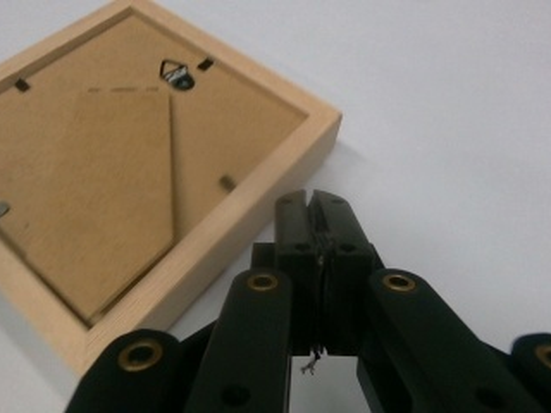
Depth-wise, which is further back, the spot at <298, 67> or the spot at <519, 171>?
The spot at <298, 67>

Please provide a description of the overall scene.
A light wooden picture frame lies face down on a plain, pale surface, showing its brown backing board, a stand panel and a small metal hanging ring. A black gripper with its fingers close together extends into view from the bottom of the image.

Need depth of the fold-out stand @ <121, 191> from the camera.
0.123 m

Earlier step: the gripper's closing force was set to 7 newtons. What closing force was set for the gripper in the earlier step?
The closing force was set to 7 newtons.

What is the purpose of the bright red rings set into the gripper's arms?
The rings are brass-coloured, not red.

Which is at a greater distance from the camera, the spot at <529, 35> or the spot at <62, 389>?
The spot at <529, 35>

Measure how far the fold-out stand @ <121, 191> and the spot at <546, 124> are from each other.
0.200 m

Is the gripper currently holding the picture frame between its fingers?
No, it is not.

